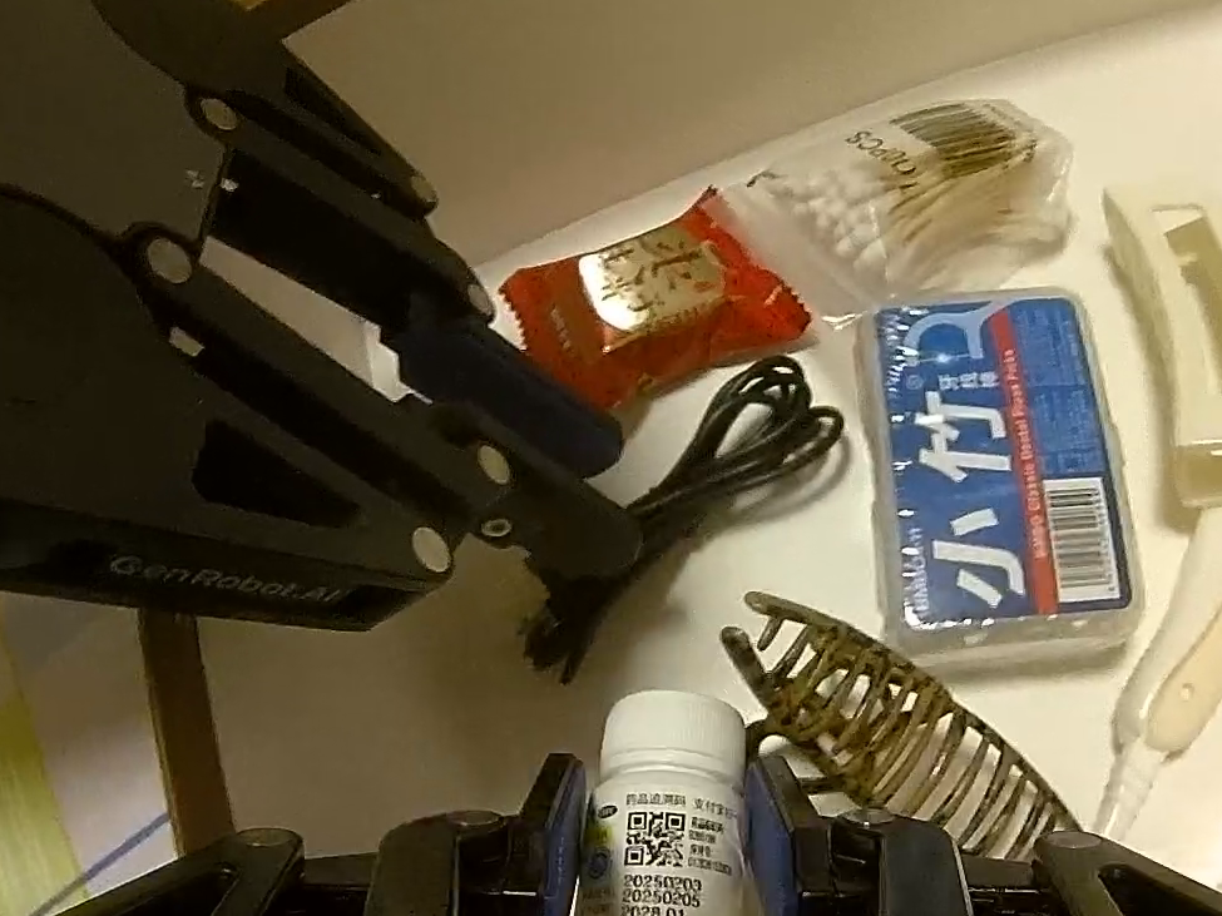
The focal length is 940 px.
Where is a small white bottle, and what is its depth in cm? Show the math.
Pixel: (663, 840)
Edges: (590, 827), (742, 847)
Span in the image = √((742 − 590)² + (847 − 827)²) = 153 px
Actual span ≈ 2.0 cm
Depth = focal length × actual span / span in the image = 940 × 2.0 / 153 = 12.3 cm
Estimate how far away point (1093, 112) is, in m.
0.233
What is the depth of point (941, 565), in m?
0.185
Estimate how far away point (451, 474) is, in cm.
12.5
